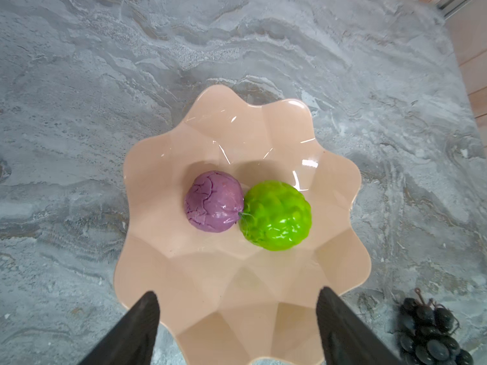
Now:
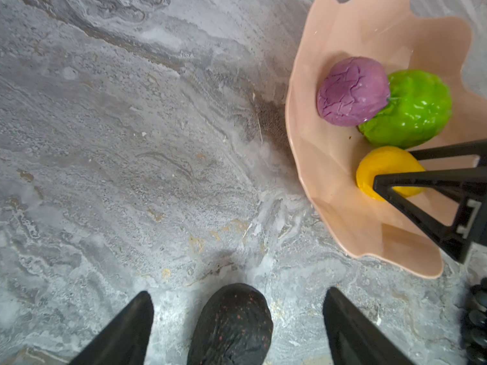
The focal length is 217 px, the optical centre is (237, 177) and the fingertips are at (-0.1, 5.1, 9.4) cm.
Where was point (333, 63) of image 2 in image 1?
[196, 171]
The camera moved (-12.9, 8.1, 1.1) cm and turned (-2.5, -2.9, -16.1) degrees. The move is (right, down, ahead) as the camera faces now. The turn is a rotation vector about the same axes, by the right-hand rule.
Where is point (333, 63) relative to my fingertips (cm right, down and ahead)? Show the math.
In image 1: (196, 171)
Lens distortion: small
Without the rotation = (196, 171) rotated by (2.5, 2.9, 16.1) degrees = (212, 152)
Disparity in x = 212 - 333 = -121 px
Pixels from centre = 212 - 237 = -25 px
Depth = (focal length * move right - pixels from centre * move ahead) / disparity = (217 * (-12.9) - (-25) * 1.1) / (-121) = (-2799.3 - (-27.5)) / (-121) = -2771.8 / (-121) = 22.9 cm
Right of the camera ~ 10.2 cm
Down from the camera ~ -11.3 cm
Offset = (right, down, depth) - fingertips = (10.2, -11.3, 22.9) - (-0.1, 5.1, 9.4) = (10.3, -16.4, 13.5) cm
Would the fingertips close on that exact spot? no
